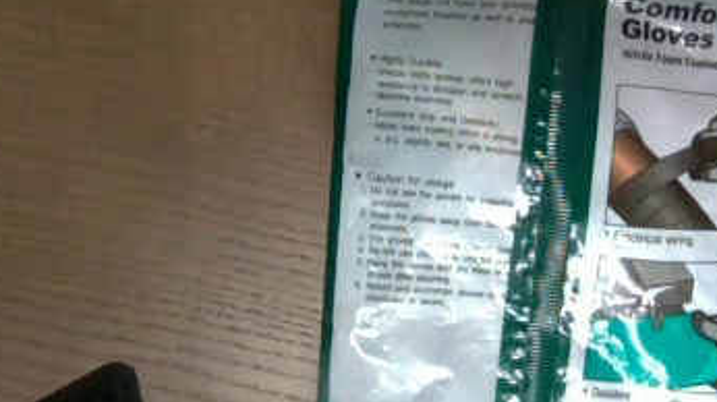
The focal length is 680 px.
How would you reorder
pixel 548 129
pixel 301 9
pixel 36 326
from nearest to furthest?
pixel 548 129
pixel 301 9
pixel 36 326

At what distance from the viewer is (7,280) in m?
0.226

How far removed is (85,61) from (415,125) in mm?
103

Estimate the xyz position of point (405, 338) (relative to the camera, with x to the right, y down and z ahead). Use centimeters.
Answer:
(1.4, 4.0, 19.9)

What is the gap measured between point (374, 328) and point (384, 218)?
0.033 m

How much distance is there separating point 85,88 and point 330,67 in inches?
2.94

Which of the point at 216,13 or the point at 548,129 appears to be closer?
the point at 548,129

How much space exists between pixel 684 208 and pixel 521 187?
0.152ft

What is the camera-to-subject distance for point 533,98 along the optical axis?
178 mm

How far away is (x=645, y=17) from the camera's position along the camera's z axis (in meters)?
0.171

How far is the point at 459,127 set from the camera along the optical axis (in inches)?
7.22

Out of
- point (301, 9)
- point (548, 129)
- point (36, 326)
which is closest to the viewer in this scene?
point (548, 129)

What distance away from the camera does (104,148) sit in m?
0.215

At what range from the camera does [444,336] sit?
0.646 feet

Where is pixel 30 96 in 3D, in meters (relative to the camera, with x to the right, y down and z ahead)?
(-0.099, -0.032, 0.215)

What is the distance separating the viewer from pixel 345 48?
191 millimetres

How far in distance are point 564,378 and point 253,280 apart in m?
0.098

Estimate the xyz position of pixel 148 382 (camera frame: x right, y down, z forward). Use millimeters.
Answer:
(-66, 57, 226)

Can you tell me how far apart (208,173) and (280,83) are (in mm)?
35

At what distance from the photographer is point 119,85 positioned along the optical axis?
21.1 cm

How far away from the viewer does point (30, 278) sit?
0.737ft

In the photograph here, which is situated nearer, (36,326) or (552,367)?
(552,367)

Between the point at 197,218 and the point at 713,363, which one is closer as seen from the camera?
the point at 713,363
